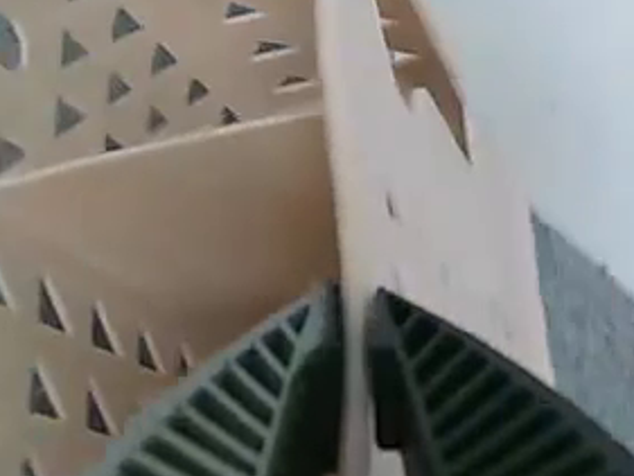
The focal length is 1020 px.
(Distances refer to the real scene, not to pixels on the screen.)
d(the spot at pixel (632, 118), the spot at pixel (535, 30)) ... 4.6 cm
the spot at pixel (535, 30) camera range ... 32.3 cm
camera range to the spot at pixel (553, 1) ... 31.3 cm
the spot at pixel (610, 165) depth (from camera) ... 35.1 cm
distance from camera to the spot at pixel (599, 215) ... 36.8 cm
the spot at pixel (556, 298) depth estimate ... 35.9 cm
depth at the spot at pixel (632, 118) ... 33.4 cm
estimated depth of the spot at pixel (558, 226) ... 37.8 cm
